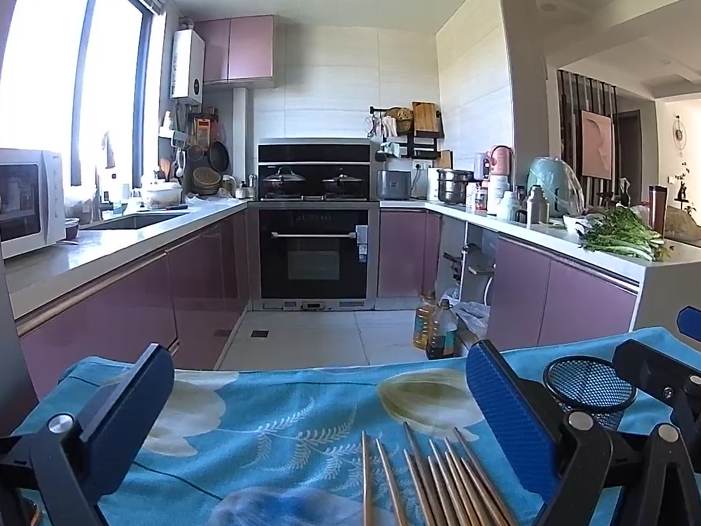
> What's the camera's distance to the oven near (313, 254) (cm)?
255.3 centimeters.
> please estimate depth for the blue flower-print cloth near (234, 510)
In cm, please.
22.2 centimeters.
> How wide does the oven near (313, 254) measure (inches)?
35.5 inches.
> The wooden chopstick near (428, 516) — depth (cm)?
21.1 centimeters.
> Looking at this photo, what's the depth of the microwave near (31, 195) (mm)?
664 millimeters.
